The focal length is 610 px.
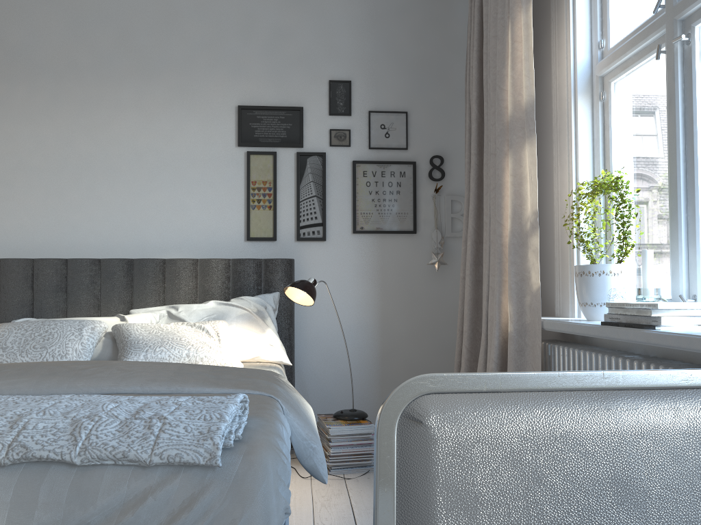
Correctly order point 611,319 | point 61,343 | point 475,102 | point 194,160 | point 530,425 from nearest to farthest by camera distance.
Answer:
point 530,425
point 611,319
point 61,343
point 475,102
point 194,160

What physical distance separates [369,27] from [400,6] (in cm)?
22

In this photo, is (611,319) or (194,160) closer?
(611,319)

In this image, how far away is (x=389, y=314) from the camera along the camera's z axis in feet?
11.3

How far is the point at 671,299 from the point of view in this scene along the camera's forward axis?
2.04 metres

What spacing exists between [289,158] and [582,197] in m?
1.68

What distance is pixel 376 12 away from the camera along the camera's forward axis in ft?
11.5

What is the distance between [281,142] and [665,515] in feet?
10.4

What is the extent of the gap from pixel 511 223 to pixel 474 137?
2.24 feet

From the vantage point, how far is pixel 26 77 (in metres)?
3.32

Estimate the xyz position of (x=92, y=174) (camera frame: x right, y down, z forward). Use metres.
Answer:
(-1.42, -0.54, 3.34)

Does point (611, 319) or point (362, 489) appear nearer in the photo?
point (611, 319)

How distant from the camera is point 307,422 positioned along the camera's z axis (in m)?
2.11

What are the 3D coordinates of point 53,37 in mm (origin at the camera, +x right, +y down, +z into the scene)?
(-1637, -1299, 3341)

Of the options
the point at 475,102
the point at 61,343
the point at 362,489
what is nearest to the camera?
the point at 61,343

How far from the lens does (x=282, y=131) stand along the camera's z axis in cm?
343

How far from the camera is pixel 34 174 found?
3.31 meters

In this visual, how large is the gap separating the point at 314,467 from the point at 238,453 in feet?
2.52

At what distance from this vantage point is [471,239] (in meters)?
3.01

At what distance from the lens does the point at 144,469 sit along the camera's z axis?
47.8 inches

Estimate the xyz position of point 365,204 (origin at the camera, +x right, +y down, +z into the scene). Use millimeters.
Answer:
(88, -397, 3458)

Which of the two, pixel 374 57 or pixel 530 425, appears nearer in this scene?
pixel 530 425

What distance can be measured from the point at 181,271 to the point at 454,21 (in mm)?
2124
